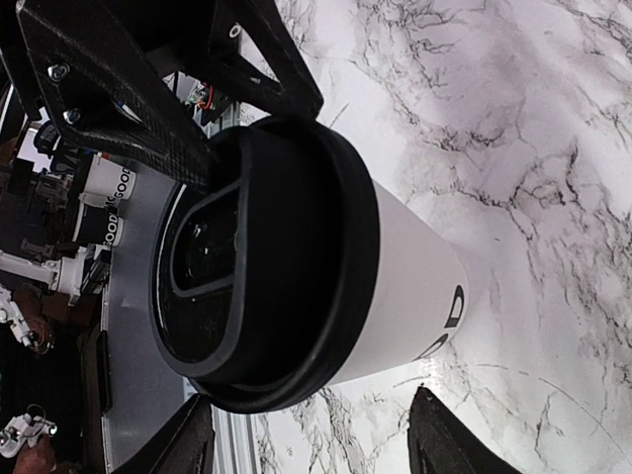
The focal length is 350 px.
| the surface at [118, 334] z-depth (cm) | 52.9 |
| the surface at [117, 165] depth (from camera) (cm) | 63.0 |
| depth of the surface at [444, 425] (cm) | 7.1 |
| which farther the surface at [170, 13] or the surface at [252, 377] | surface at [170, 13] |
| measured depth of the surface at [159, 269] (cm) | 10.6 |
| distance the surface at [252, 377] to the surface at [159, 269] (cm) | 5.2 |
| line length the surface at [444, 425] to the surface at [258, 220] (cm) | 6.4 |
